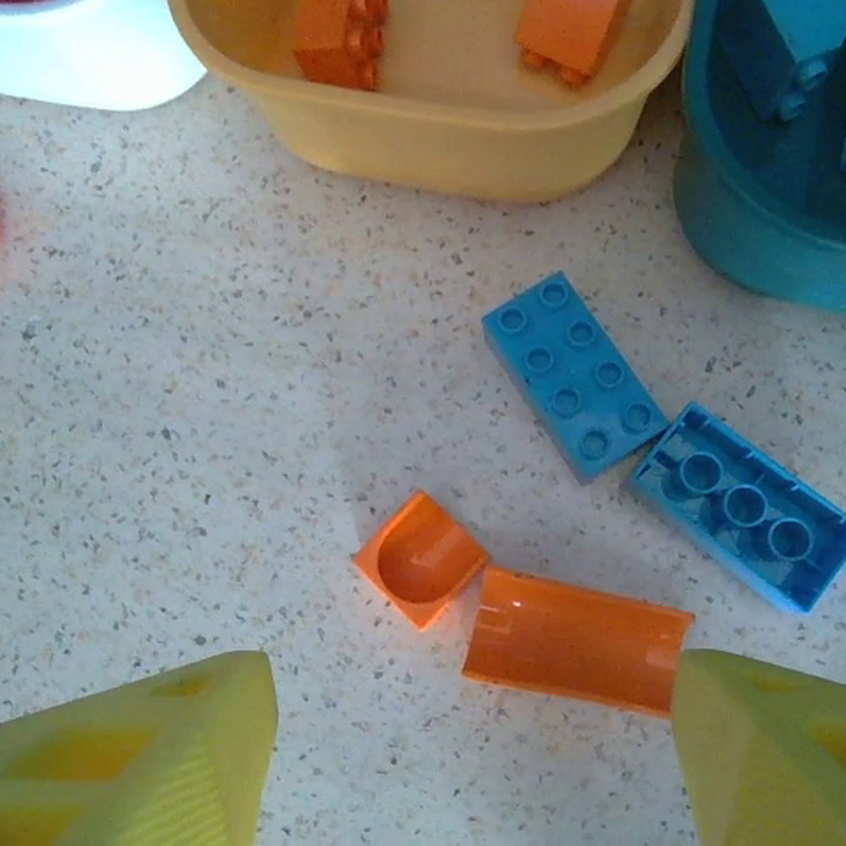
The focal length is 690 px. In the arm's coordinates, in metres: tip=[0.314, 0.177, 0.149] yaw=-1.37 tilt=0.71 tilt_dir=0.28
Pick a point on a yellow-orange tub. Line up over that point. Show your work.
Yellow-orange tub: pixel (425, 141)
Spot straight below the gripper: (499, 643)
Offset right in the picture ≈ -0.019 m
Offset up in the picture ≈ 0.150 m
Picture right, in the arm's axes = (cos(yaw), sin(yaw)) = (cos(-1.37), sin(-1.37)) = (0.199, -0.980)
Picture up, in the arm's axes = (-sin(yaw), cos(yaw)) = (0.980, 0.199)
Move = offset right · picture right + offset up · picture up = -0.019 · (0.199, -0.980) + 0.150 · (0.980, 0.199) = (0.143, 0.048) m
Target = tip + move = (0.314, 0.177) + (0.143, 0.048) = (0.457, 0.225) m
Distance to move = √(0.143² + 0.048²) = 0.151 m
Lined up to begin with (within 0.02 m)? 0.151 ≥ 0.02, so no
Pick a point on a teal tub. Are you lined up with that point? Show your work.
Teal tub: pixel (813, 247)
Spot straight below the gripper: (499, 643)
Offset right in the picture ≈ 0.086 m
Offset up in the picture ≈ 0.102 m
Picture right, in the arm's axes = (cos(yaw), sin(yaw)) = (cos(-1.37), sin(-1.37)) = (0.199, -0.980)
Picture up, in the arm's axes = (-sin(yaw), cos(yaw)) = (0.980, 0.199)
Move = offset right · picture right + offset up · picture up = 0.086 · (0.199, -0.980) + 0.102 · (0.980, 0.199) = (0.117, -0.064) m
Target = tip + move = (0.314, 0.177) + (0.117, -0.064) = (0.431, 0.113) m
Distance to move = √(0.117² + (-0.064)²) = 0.133 m
Lined up (within 0.02 m)? 0.133 ≥ 0.02, so no
